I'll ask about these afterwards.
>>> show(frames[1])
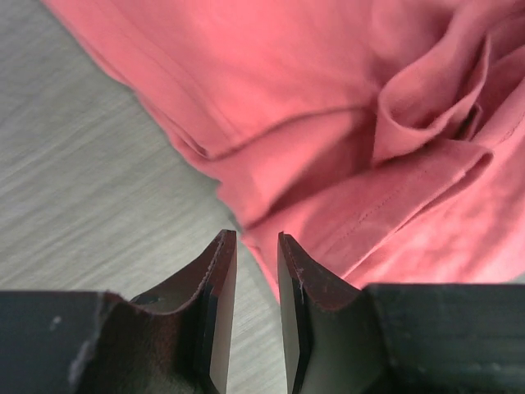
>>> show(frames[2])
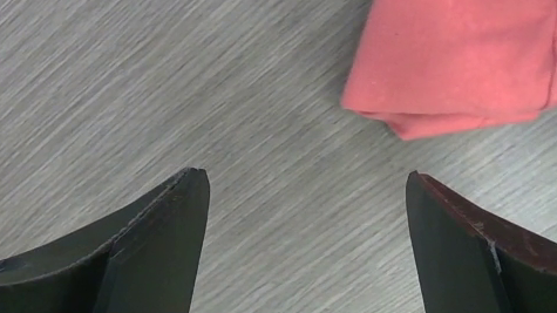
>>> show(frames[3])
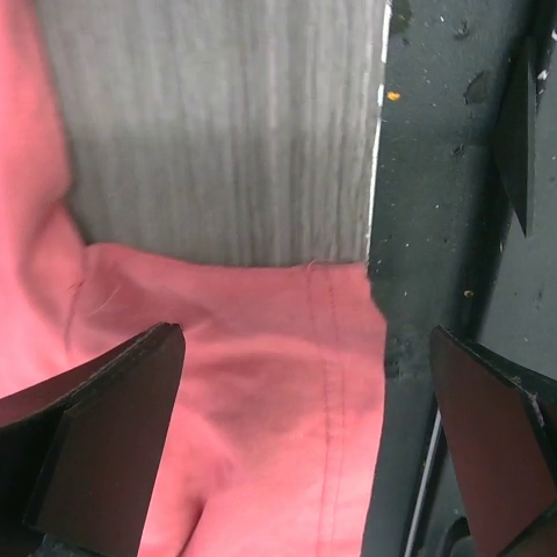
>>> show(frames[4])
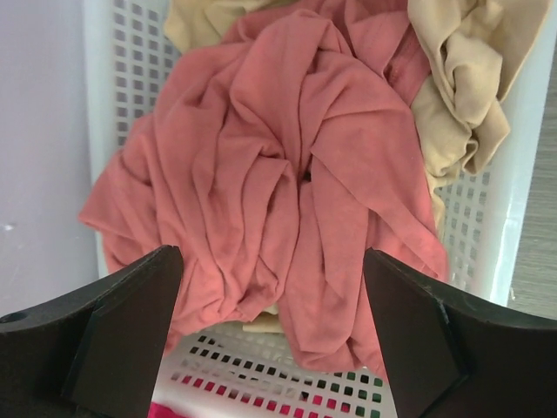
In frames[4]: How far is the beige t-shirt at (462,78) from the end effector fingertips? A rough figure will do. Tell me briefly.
About 118 millimeters.
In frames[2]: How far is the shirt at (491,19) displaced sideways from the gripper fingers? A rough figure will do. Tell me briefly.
73 millimeters right, roughly.
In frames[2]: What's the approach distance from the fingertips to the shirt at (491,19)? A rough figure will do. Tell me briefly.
About 66 millimeters.
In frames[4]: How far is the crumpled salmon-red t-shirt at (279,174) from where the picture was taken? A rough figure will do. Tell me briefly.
228 millimeters from the camera.
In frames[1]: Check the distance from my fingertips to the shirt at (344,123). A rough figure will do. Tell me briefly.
Close to 81 millimeters.
